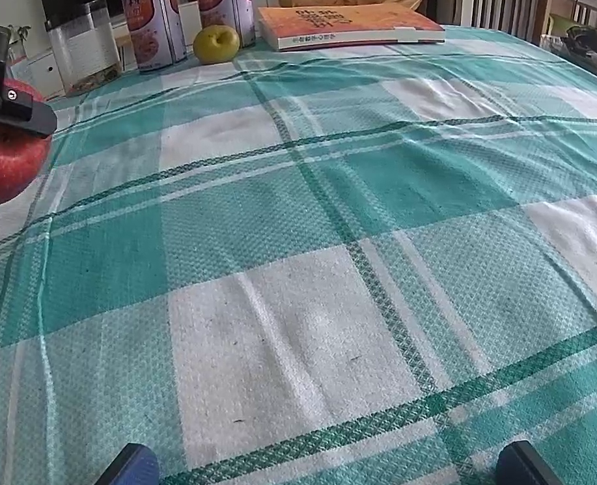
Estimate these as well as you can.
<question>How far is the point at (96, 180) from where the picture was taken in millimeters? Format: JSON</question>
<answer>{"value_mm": 243}</answer>
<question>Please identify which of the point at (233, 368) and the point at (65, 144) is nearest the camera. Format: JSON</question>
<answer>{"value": "point at (233, 368)"}</answer>
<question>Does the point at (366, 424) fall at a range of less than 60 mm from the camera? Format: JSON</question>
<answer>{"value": false}</answer>
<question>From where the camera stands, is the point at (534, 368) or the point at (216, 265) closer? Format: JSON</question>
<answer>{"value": "point at (534, 368)"}</answer>
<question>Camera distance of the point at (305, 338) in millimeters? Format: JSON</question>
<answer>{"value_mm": 135}</answer>
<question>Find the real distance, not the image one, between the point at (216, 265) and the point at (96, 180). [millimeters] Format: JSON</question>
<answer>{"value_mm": 137}</answer>
